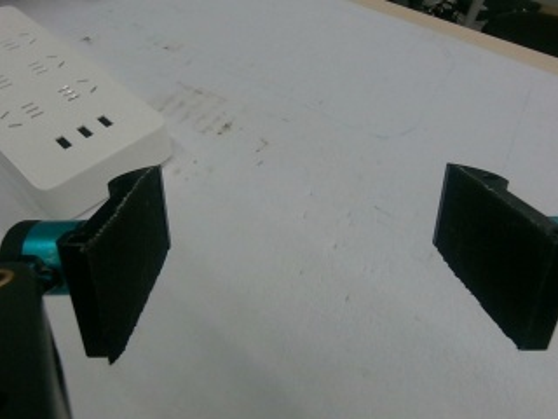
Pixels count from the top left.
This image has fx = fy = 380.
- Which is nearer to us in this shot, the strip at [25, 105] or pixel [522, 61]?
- the strip at [25, 105]
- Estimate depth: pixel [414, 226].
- around 0.241 meters
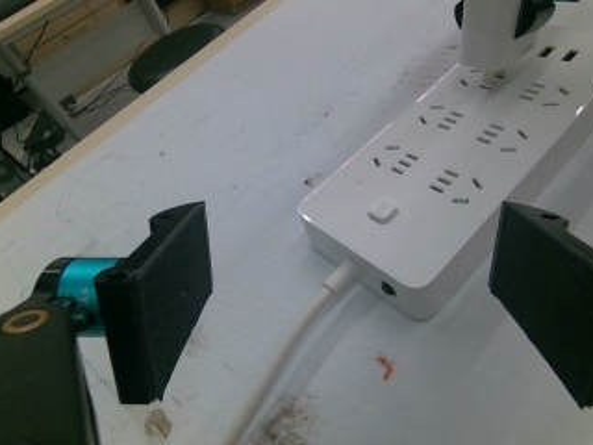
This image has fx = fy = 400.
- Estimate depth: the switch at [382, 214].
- around 0.199 meters
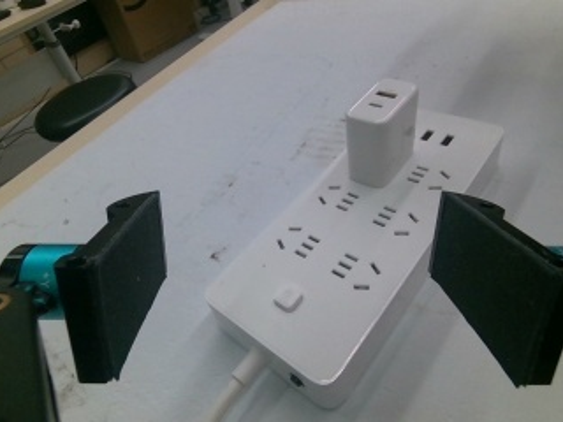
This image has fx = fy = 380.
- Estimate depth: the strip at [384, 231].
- around 0.221 meters
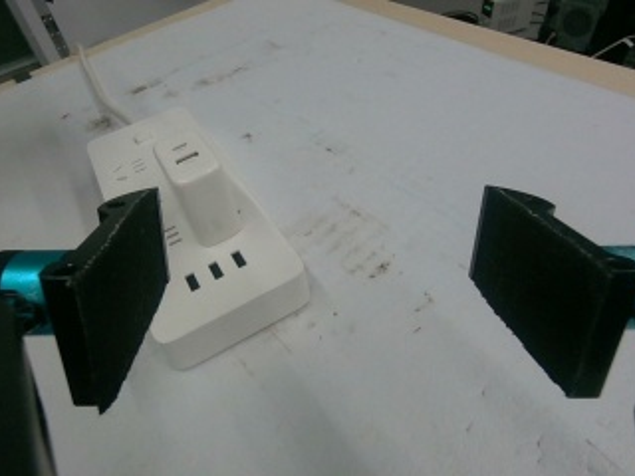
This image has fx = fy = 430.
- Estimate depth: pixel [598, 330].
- around 0.080 meters
